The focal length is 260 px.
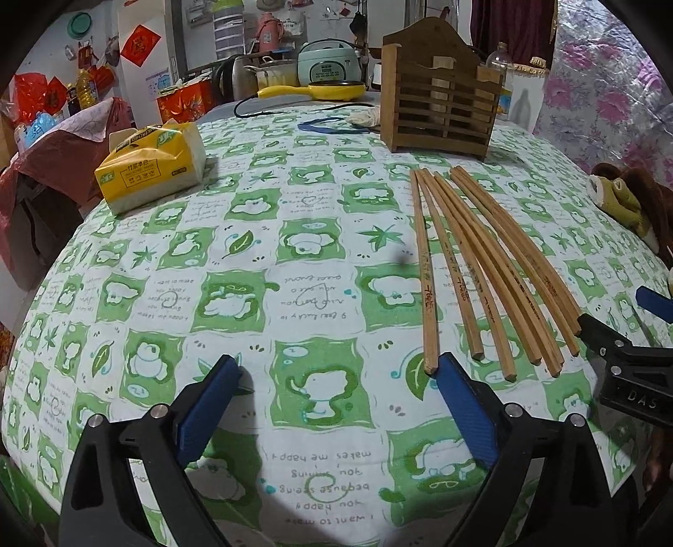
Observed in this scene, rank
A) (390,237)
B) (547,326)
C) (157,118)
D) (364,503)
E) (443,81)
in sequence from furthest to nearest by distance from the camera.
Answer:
(157,118) > (443,81) > (390,237) > (547,326) > (364,503)

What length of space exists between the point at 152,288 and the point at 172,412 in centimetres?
11.2

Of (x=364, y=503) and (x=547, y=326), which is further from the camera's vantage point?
(x=547, y=326)

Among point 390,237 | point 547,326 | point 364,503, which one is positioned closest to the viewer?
point 364,503

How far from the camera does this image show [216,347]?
118 millimetres

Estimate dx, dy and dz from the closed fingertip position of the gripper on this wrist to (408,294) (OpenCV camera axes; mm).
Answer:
(40, -30, 11)

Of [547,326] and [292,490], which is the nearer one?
[292,490]

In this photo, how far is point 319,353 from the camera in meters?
0.119

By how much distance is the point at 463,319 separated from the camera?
130 mm

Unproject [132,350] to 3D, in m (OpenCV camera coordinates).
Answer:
(-0.119, 0.037, 0.111)

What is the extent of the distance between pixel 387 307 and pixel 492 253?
92 mm

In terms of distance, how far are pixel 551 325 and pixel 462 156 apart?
0.253 m

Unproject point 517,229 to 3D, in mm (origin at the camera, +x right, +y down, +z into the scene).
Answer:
(154, -49, 179)

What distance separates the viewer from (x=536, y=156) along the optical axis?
1.102ft

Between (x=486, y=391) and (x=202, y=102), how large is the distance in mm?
1977

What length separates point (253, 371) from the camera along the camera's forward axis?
0.111 metres

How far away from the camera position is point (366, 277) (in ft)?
0.489

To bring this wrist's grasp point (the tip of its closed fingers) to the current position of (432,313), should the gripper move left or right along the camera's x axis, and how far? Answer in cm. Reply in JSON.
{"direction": "right", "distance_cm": 5.1}

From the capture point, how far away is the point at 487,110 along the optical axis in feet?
0.757

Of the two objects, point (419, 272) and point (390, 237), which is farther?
point (390, 237)

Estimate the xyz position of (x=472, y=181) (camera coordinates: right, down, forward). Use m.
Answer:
(0.140, -0.110, 0.227)

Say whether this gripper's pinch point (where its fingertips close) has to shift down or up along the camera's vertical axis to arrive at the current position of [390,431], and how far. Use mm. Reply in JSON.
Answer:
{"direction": "down", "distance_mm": 26}

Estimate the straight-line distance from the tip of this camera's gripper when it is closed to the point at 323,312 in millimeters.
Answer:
23

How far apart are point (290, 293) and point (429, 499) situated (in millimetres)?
123

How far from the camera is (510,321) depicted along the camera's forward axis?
5.05 inches

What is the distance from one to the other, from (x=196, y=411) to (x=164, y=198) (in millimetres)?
244

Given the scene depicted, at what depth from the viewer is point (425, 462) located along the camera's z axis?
0.274 feet
